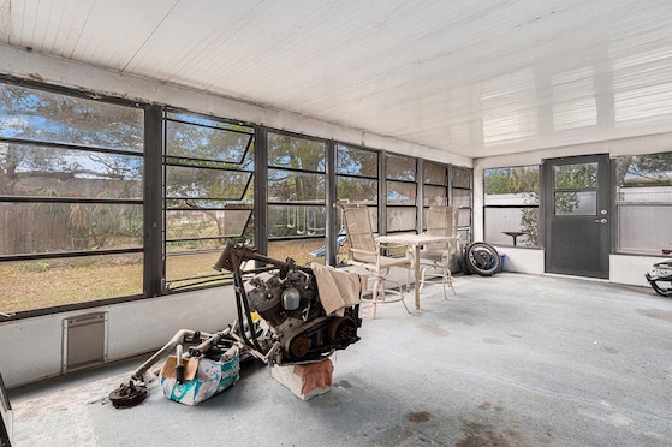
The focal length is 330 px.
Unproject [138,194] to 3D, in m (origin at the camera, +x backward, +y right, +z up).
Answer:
(-3.02, -1.76, 0.27)

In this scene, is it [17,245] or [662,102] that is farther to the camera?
[662,102]

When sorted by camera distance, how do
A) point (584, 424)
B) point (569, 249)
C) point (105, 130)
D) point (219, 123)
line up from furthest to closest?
point (569, 249) > point (219, 123) > point (105, 130) > point (584, 424)

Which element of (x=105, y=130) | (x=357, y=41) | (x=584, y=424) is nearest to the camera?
(x=584, y=424)

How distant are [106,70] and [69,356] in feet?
7.62

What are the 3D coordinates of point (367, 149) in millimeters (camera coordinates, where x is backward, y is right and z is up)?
(-5190, 504, 1175)

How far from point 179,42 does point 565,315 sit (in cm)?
478

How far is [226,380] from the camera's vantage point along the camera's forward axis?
7.61ft

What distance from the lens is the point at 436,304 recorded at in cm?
438

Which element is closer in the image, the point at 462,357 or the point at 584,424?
the point at 584,424

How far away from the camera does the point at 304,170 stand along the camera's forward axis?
14.1 feet

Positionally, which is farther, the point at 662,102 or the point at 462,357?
the point at 662,102

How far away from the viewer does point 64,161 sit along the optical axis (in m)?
2.68

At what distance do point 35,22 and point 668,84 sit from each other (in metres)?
5.25

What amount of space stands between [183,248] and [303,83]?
1.97 metres

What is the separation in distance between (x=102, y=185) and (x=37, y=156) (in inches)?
17.4

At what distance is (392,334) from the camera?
331cm

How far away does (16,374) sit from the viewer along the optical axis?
245cm

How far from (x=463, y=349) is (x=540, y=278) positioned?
13.9 feet

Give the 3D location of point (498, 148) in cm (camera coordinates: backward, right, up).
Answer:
(-620, 313, 145)

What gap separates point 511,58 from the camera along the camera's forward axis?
2576 millimetres

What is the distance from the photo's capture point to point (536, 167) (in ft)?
21.4

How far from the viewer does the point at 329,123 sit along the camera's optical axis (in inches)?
181
